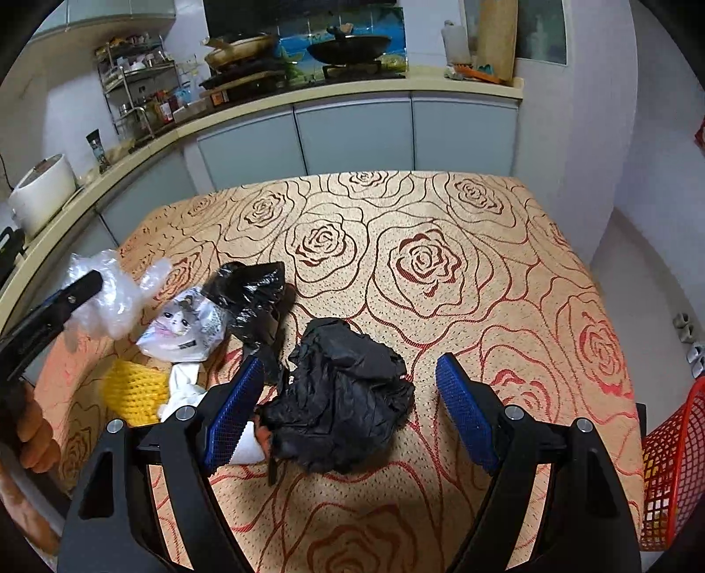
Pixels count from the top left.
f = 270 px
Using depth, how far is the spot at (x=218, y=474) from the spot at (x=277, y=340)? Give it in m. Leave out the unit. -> 0.101
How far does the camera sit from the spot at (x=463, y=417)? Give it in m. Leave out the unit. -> 0.083
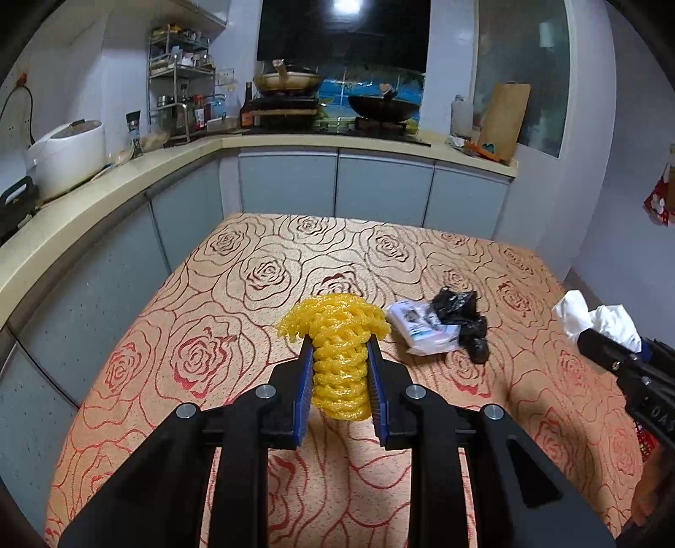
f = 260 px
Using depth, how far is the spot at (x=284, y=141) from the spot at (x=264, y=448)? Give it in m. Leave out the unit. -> 0.923
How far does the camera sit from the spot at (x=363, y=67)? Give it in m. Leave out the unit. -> 1.020
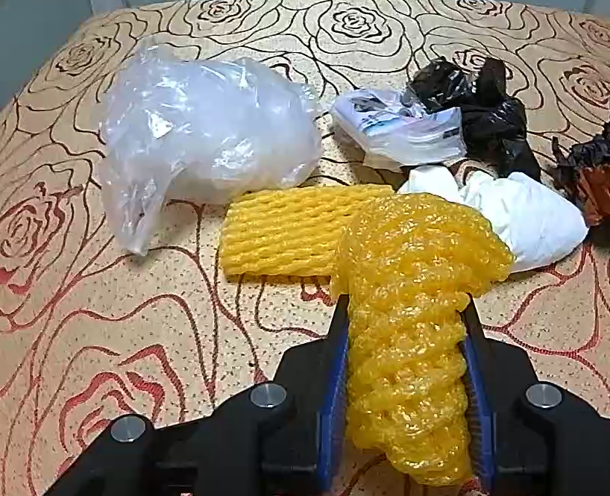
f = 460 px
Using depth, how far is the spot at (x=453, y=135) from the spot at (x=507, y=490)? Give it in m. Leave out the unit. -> 0.177
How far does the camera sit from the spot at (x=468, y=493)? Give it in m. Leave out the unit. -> 0.134
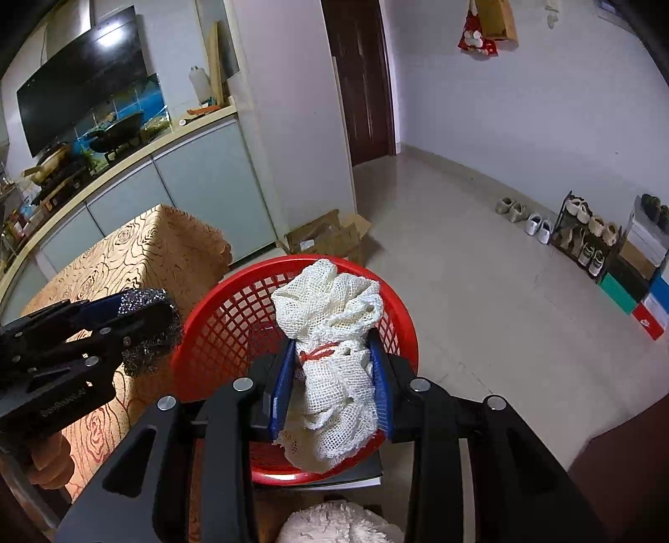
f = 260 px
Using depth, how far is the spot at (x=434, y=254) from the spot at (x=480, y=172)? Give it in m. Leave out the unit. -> 0.928
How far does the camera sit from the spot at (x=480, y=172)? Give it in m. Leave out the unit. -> 1.519
